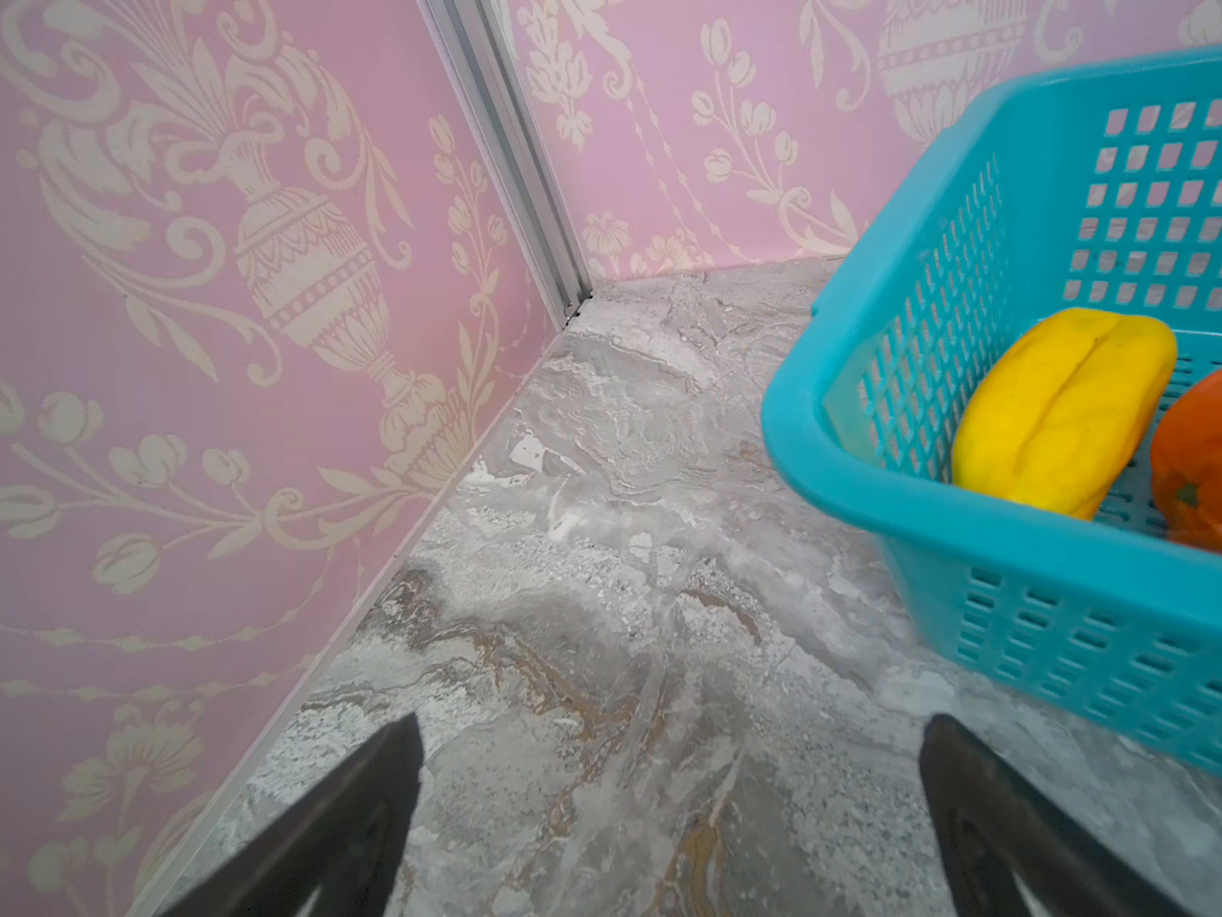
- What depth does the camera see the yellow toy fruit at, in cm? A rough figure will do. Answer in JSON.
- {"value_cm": 17}
